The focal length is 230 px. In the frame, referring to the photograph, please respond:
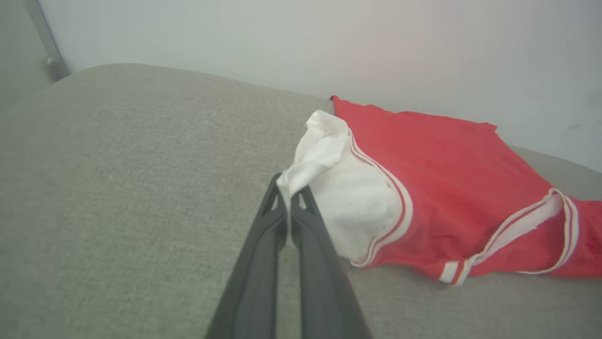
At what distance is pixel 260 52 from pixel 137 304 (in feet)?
1.702

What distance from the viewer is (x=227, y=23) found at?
0.493 m

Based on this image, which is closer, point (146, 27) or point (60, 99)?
point (60, 99)

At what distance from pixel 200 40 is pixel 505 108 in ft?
2.566

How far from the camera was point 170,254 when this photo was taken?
0.163 m

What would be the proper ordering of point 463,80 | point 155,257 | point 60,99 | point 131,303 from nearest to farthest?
1. point 131,303
2. point 155,257
3. point 60,99
4. point 463,80

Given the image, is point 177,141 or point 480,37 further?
point 480,37

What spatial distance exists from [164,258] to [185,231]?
0.023m

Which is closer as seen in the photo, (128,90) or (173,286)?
(173,286)

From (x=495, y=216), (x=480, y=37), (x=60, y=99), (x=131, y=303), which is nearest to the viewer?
(x=131, y=303)

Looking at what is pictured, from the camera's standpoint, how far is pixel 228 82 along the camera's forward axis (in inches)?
15.23

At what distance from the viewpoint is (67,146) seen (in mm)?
216

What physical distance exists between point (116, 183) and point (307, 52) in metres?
0.458

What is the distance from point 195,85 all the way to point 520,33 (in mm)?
667

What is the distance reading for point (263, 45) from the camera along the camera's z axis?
0.518m

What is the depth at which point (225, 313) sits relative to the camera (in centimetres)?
5.1

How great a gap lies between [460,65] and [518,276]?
1.591 feet

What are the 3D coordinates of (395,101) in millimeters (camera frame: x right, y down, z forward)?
(246, -154, 585)

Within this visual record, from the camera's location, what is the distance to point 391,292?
172mm

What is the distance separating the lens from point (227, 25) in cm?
49.6

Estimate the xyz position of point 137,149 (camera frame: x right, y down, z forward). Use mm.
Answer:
(-163, -13, 228)

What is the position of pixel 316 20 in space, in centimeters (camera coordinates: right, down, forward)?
(3.6, -29.9, 47.9)

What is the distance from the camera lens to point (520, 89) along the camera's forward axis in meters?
0.542
